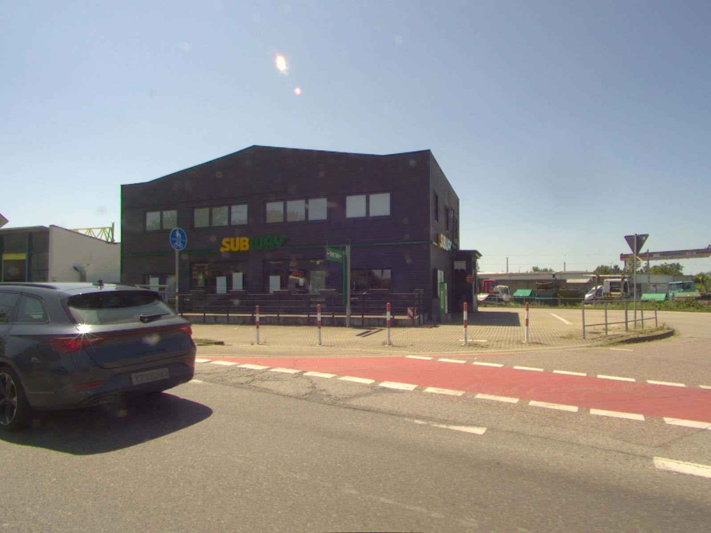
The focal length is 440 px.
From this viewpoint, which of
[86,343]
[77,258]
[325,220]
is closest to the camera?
[86,343]

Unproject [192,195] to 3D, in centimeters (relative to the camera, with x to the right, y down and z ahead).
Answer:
(-880, -368, 2401)

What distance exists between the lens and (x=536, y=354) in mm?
9458

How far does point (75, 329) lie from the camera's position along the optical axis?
4.31m

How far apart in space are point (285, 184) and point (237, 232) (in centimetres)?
353

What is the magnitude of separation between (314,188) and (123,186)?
40.3 feet

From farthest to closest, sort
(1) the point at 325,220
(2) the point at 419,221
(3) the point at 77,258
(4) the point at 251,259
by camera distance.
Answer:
(3) the point at 77,258
(4) the point at 251,259
(1) the point at 325,220
(2) the point at 419,221

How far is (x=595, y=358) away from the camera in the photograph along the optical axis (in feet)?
30.2

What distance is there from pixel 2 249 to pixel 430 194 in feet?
116

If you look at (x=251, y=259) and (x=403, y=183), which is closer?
(x=403, y=183)

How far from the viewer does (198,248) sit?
77.6ft

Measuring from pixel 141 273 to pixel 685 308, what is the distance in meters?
41.7

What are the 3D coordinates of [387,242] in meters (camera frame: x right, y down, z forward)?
(1.46, -1.03, 19.83)

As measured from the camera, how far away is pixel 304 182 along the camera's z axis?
21.5 meters

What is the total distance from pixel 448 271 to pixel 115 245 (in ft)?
97.9

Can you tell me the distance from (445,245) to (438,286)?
9.37 feet

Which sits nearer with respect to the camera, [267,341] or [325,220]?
[267,341]

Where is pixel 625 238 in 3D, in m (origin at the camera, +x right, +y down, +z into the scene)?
(9.77, -0.97, 15.43)

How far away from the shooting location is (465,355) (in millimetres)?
9120

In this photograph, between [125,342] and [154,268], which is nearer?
[125,342]

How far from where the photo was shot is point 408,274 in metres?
19.5

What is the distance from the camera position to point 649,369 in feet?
25.9

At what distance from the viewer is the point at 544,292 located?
4429 centimetres
